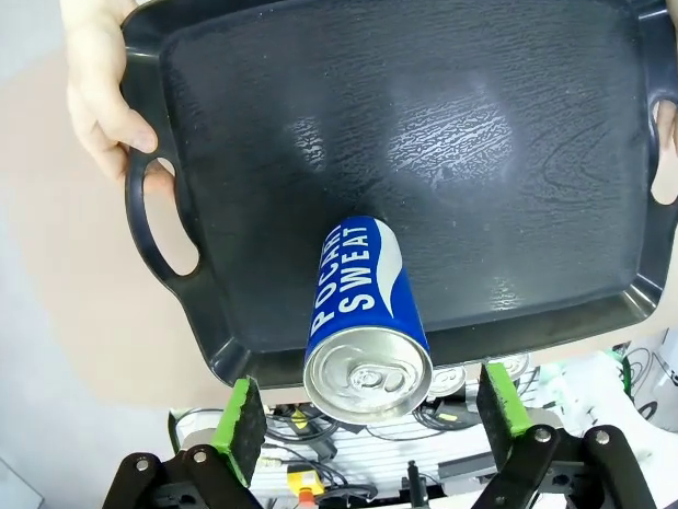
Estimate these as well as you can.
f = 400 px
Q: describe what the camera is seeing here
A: A blue and white Pocari Sweat can is seen from above on a black tray held by a person's hands, with two green-edged gripper fingers at the bottom and cables and equipment in the background.
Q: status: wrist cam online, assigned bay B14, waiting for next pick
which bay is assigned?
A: Bay B14
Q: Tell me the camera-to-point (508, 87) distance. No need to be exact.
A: 24 centimetres
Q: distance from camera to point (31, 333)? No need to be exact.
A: 168 centimetres
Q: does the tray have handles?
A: Yes, it has cut-out handles on its sides.
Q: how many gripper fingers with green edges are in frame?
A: There are two gripper fingers with green edges.
